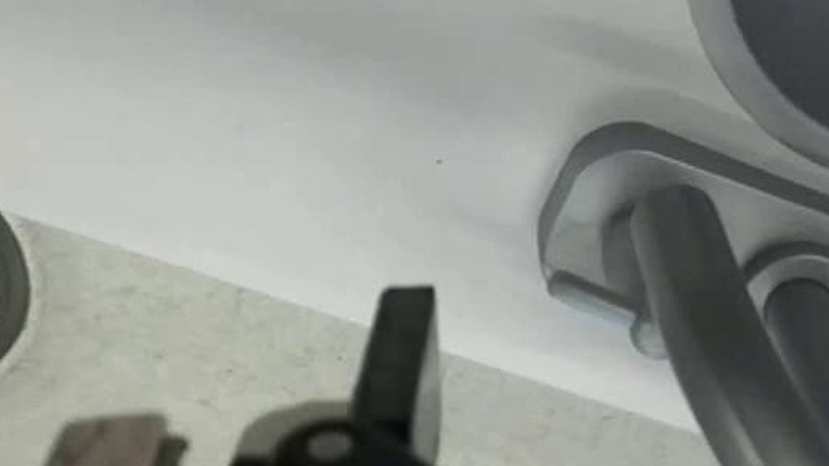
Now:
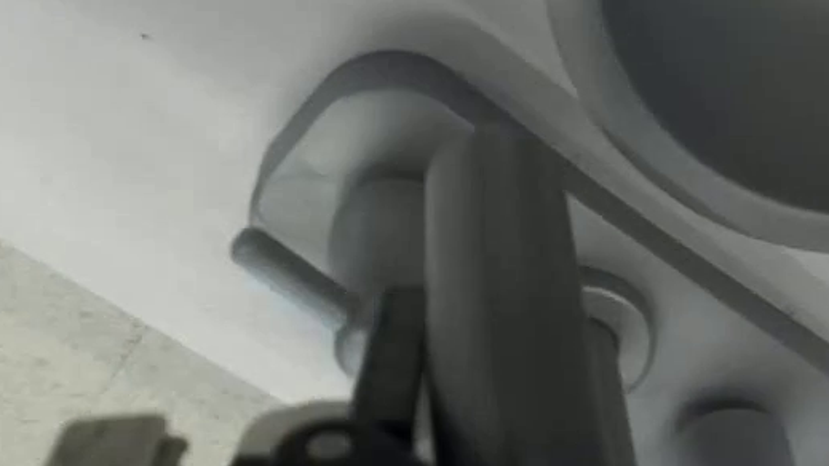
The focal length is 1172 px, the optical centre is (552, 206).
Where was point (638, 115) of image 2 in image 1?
[800, 122]
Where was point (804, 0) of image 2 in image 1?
out of view
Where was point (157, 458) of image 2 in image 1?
on the gripper
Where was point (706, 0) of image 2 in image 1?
[828, 26]
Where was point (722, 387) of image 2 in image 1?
out of view
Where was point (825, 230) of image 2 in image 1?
out of view
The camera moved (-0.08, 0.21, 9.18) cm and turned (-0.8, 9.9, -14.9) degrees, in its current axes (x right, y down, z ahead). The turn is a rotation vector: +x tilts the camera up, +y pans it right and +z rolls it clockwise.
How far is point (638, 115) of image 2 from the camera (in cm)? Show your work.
Match in image 1: (800, 122)
Lens distortion: small
With the camera's turn undone = (800, 122) rotated by (0.8, -9.9, 14.9) degrees = (611, 147)
Disparity in y = 147 - 115 = 32 px
Pixels from centre = 147 - 206 = -59 px
Depth = (focal length * move down - pixels from centre * move ahead) / disparity = (1172 * 0.21 - (-59) * 9.18) / 32 = (246.12 - (-541.62)) / 32 = 787.74 / 32 = 24.6 cm
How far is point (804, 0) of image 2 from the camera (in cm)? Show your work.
Match in image 1: out of view, so can't triangulate
Depth by eye: about 25.3 cm
